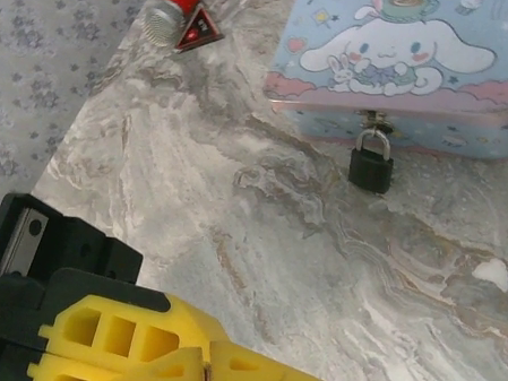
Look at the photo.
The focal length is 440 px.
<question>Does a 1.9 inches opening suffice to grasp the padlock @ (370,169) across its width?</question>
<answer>Yes</answer>
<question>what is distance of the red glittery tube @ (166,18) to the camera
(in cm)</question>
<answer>52 centimetres.</answer>
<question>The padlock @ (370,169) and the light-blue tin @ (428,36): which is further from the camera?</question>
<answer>Probably the padlock.</answer>
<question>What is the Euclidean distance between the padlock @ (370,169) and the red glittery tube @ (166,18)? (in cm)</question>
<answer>Around 31 centimetres, point to point.</answer>
